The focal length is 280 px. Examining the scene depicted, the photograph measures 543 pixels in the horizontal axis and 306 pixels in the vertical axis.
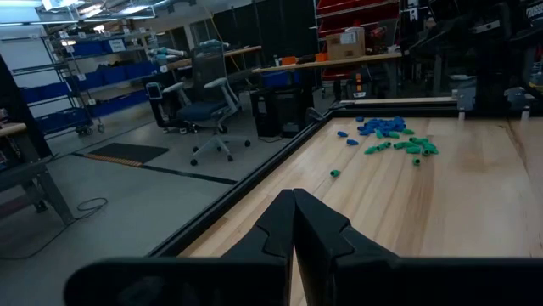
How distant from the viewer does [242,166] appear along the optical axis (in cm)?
268.8

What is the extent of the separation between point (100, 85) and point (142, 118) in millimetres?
907

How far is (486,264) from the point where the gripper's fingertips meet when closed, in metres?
0.08

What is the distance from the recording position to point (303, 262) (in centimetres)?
8.9

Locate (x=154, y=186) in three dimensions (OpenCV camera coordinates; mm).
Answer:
(-1118, 292, 2584)

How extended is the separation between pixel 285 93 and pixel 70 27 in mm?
4424

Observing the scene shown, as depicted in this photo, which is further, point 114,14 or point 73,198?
point 114,14

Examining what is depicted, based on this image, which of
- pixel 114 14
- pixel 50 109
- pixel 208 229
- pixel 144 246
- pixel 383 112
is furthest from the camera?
pixel 114 14

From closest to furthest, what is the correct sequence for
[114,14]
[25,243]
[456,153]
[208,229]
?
1. [208,229]
2. [456,153]
3. [25,243]
4. [114,14]

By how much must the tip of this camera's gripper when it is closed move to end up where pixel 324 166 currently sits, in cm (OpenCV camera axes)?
(8.7, 0.1, 41.6)

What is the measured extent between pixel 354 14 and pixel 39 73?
16.277ft

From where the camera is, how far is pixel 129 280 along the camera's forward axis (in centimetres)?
3.4

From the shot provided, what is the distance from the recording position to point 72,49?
467.6 centimetres

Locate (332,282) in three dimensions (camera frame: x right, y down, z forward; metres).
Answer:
(0.013, 0.029, 0.063)

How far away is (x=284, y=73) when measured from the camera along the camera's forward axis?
3411mm

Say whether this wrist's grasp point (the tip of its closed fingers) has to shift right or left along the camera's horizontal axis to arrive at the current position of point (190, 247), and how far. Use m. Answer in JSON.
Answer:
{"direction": "left", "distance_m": 0.122}

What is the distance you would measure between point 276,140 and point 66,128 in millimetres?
3819

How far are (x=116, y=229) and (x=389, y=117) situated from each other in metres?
2.04

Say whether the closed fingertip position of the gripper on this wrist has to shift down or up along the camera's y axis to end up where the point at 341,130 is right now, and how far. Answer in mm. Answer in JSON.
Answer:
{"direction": "up", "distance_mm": 82}

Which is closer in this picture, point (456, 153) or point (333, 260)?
point (333, 260)

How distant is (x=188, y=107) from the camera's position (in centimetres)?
285.2

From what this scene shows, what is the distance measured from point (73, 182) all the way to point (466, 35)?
3.68m

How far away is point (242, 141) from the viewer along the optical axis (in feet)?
11.08

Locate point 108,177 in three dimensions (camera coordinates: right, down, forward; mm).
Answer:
(-1821, 238, 3008)

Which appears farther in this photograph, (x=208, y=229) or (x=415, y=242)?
(x=208, y=229)

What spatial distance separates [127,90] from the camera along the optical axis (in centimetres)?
534.9

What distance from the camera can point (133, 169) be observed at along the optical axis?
3096 mm
